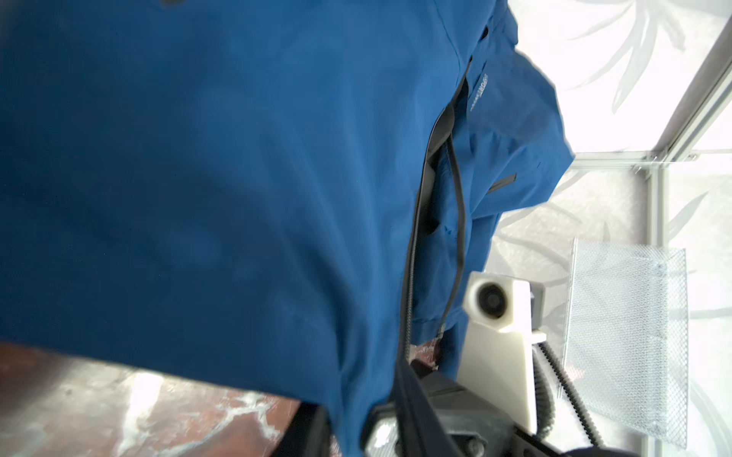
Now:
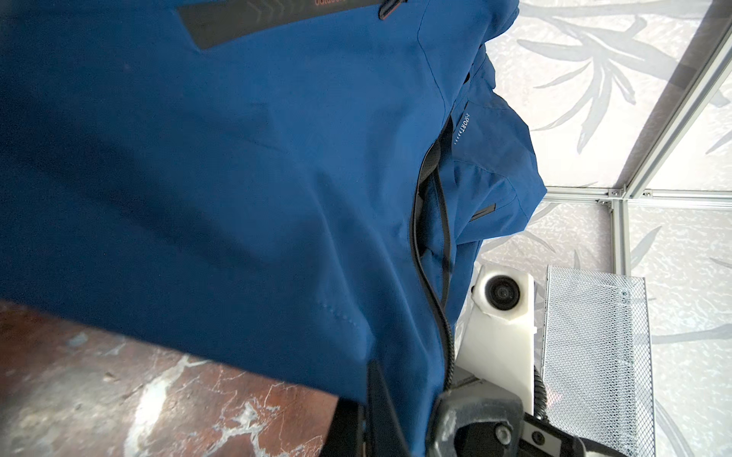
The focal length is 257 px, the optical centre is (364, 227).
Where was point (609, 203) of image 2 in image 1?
[646, 169]
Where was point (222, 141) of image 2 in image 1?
[192, 108]
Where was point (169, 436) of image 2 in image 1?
[170, 417]
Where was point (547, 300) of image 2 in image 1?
[572, 274]
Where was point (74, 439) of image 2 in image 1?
[67, 424]
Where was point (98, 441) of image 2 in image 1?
[94, 424]
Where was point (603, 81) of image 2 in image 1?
[647, 26]
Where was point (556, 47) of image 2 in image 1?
out of view
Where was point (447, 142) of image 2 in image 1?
[461, 106]
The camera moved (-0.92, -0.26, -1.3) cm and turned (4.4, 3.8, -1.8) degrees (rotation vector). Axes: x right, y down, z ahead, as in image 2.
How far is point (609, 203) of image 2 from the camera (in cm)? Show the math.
In image 1: (646, 169)
Lens distortion: small
Corrected for the turn = (646, 169) rotated by (-4.4, -3.8, 1.8) degrees = (609, 200)
Parallax in y = 200 - 203 = -3 px, too small to triangulate
Depth ~ 74.7 cm
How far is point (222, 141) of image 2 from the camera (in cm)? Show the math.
In image 1: (192, 108)
Lens distortion: small
Corrected for the turn = (192, 108) rotated by (-4.4, -3.8, 1.8) degrees = (176, 121)
Parallax in x = 176 - 222 = -46 px
Pixels from centre = 176 - 364 = -188 px
Depth = (focal length * move right - pixels from centre * move ahead) / parallax = (257 * (-0.92) - (-188) * (-1.3)) / (-46) = (-236.44 - 244.4) / (-46) = -480.84 / (-46) = 10.5 cm
